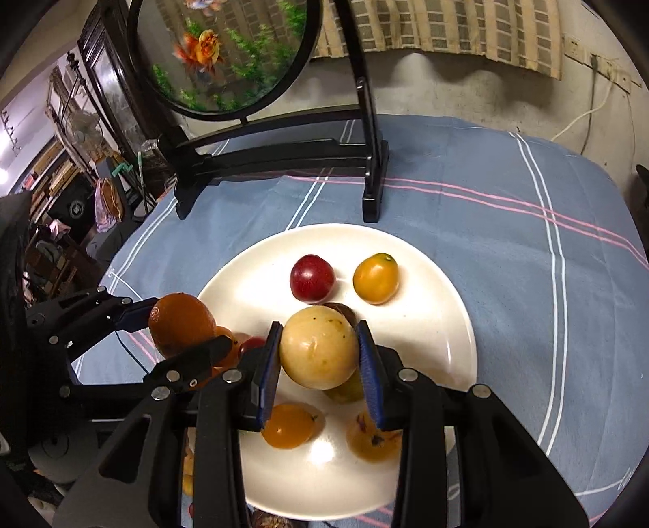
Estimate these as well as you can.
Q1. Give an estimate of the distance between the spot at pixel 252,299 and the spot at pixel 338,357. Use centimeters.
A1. Just about 16.8 cm.

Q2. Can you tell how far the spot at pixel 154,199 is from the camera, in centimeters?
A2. The depth is 152.9 cm.

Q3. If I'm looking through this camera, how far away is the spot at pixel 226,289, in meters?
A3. About 0.244 m from the camera.

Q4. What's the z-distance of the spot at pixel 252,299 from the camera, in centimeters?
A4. Its depth is about 24.4 cm.

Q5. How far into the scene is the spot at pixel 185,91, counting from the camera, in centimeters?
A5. It's about 25.7 cm away.

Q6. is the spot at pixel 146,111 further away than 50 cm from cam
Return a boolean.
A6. True

